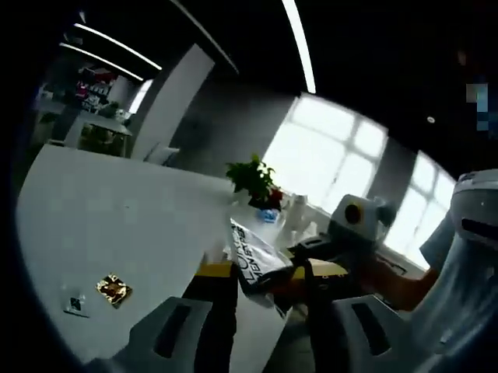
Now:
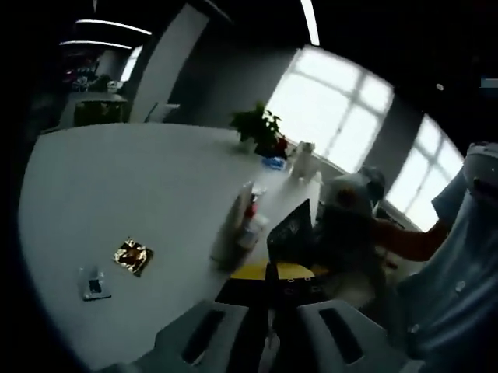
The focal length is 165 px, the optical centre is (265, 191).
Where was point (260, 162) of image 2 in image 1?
[252, 214]
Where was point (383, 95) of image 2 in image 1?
[377, 140]
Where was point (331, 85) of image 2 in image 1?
[327, 134]
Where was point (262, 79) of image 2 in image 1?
[261, 129]
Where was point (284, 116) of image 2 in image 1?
[278, 168]
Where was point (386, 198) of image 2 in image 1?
[383, 242]
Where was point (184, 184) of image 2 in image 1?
[171, 232]
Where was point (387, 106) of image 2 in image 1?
[382, 150]
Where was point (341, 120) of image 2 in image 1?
[337, 169]
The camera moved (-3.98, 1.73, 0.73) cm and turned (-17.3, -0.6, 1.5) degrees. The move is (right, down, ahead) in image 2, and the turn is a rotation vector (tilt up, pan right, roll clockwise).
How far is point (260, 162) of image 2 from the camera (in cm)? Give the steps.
Same point in image 1: (252, 214)
Lens distortion: small
With the camera's turn undone = (252, 214) rotated by (17.3, 0.6, -1.5) degrees = (254, 164)
Disparity in x = 254 − 260 = -6 px, too small to triangulate
Estimated depth ≈ 108.6 cm
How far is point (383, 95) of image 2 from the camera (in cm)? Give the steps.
Same point in image 1: (377, 140)
Lens distortion: too large to triangulate
Estimated depth ≈ 173.9 cm
